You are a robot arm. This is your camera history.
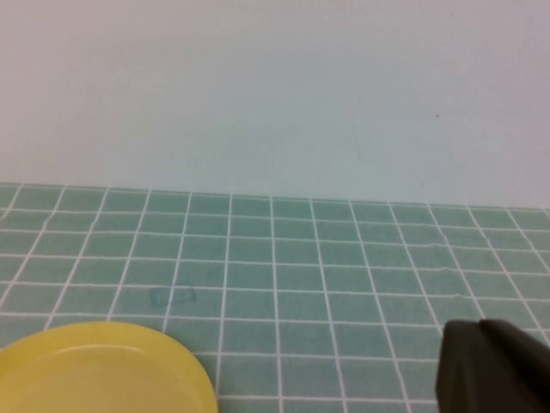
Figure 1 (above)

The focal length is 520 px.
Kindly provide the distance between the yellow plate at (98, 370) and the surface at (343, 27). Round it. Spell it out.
Thirty-nine centimetres.

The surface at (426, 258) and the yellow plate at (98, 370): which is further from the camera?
The surface at (426, 258).

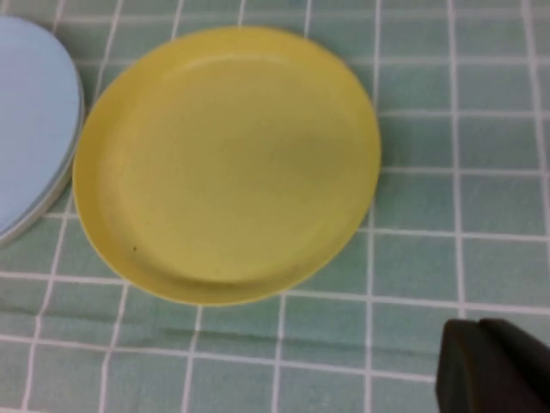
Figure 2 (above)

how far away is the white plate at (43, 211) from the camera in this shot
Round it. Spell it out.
Thirty-three centimetres.

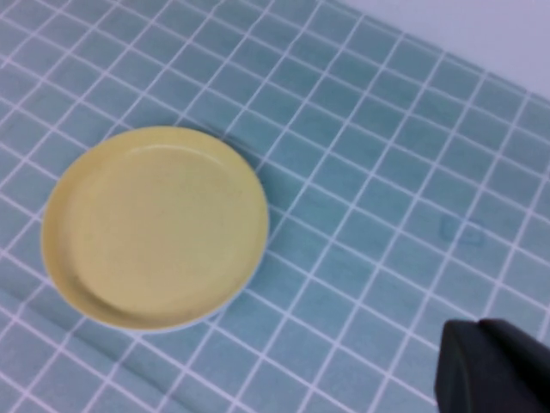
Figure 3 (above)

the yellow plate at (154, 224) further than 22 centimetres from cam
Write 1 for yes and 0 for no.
1

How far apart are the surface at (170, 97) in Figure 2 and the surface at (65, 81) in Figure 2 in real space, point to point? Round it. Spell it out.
Seven centimetres.

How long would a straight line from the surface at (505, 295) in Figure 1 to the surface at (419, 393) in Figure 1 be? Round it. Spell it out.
Seventeen centimetres.

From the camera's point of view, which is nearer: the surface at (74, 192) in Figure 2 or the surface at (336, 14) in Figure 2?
The surface at (74, 192) in Figure 2.

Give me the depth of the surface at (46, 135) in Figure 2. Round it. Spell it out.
Thirty-five centimetres.

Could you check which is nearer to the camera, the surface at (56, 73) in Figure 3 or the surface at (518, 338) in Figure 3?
The surface at (518, 338) in Figure 3.

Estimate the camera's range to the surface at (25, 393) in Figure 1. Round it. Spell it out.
Thirty-eight centimetres.

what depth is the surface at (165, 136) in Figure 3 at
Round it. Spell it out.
Forty-nine centimetres.

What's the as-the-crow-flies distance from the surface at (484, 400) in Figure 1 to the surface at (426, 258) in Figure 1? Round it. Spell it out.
Forty-nine centimetres.

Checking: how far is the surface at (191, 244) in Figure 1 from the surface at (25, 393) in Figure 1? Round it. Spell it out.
Twenty-one centimetres.

